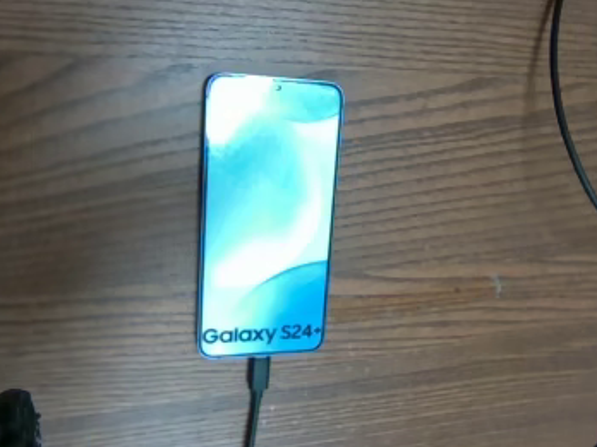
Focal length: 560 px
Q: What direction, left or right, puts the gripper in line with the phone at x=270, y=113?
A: Easy: left.
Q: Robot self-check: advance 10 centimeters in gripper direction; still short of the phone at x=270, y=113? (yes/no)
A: yes
